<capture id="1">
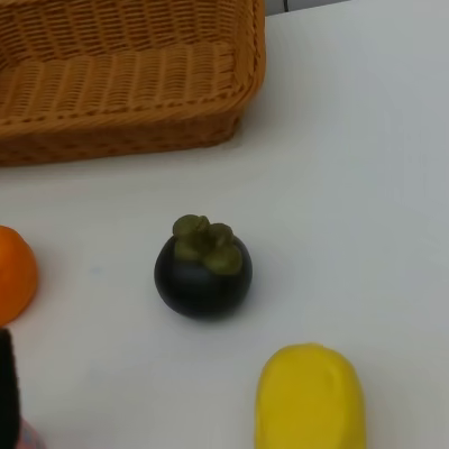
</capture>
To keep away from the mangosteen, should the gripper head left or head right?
right

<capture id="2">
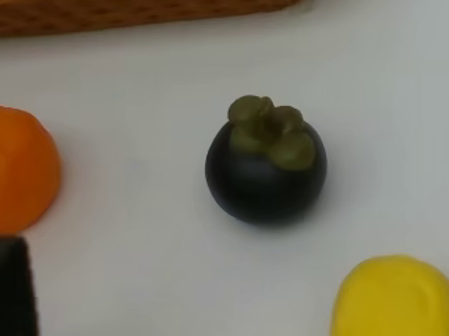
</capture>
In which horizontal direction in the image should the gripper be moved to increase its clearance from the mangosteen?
right

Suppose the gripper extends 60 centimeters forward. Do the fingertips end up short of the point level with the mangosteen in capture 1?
nope

